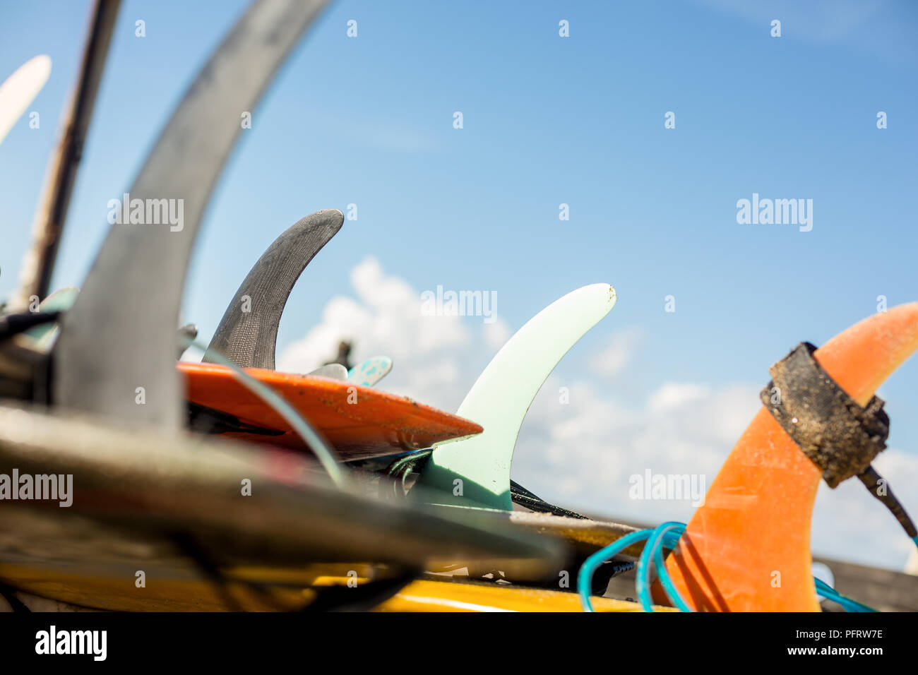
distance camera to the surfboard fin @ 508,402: 72.2 cm.
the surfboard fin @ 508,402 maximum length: 23.0 cm.
